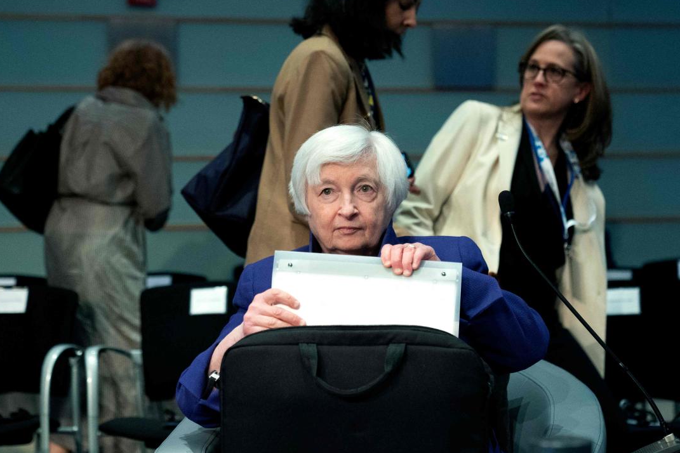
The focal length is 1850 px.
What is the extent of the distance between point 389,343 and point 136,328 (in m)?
5.13

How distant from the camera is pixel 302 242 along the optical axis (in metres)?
4.96

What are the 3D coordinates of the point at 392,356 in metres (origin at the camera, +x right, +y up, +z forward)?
(0.09, -0.22, 3.12)

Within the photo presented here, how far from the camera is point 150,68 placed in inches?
328

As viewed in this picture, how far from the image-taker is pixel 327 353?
317cm

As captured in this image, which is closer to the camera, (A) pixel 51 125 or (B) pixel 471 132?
(B) pixel 471 132

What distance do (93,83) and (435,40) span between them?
217 cm

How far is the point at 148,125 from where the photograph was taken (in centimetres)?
816

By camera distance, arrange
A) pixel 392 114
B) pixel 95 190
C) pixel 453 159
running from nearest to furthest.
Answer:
1. pixel 453 159
2. pixel 95 190
3. pixel 392 114

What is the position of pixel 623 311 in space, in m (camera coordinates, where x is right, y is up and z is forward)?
(1.10, -0.33, 7.20)

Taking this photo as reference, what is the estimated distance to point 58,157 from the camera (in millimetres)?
8198

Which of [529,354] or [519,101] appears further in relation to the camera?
[519,101]

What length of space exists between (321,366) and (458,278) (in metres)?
0.41

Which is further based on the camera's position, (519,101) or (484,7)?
(484,7)

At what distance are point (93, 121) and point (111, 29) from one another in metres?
2.91

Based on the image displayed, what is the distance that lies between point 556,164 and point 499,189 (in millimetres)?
477

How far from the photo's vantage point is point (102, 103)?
8.21 m

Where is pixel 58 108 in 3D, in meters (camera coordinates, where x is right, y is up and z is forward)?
(-1.67, 0.70, 11.02)

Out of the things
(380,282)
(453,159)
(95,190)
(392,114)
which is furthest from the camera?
(392,114)

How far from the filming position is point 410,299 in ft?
11.3

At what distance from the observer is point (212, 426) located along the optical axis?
3.67 metres

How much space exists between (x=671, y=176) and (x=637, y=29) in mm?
972

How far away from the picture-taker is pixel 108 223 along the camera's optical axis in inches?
317
